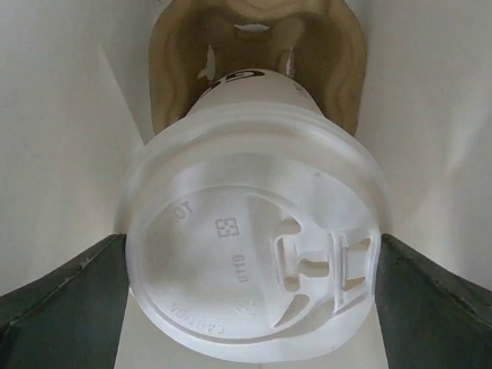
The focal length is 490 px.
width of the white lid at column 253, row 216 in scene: 8.3 centimeters
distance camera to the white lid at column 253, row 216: 13.7 centimeters
